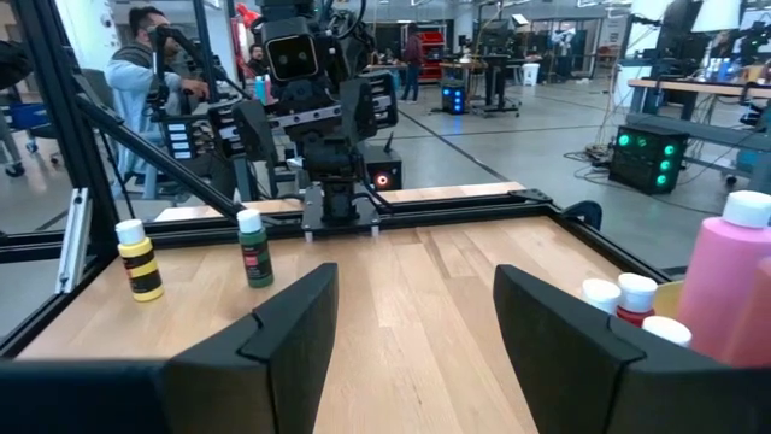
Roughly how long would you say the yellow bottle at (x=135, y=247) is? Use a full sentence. The estimated length of the yellow bottle at (x=135, y=247) is 10.2 cm.
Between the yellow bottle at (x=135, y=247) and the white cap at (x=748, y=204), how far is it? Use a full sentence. The white cap at (x=748, y=204) and the yellow bottle at (x=135, y=247) are 60.2 cm apart.
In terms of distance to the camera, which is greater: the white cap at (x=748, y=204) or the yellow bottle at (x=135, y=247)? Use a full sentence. Out of the white cap at (x=748, y=204) and the yellow bottle at (x=135, y=247), the one further from the camera is the yellow bottle.
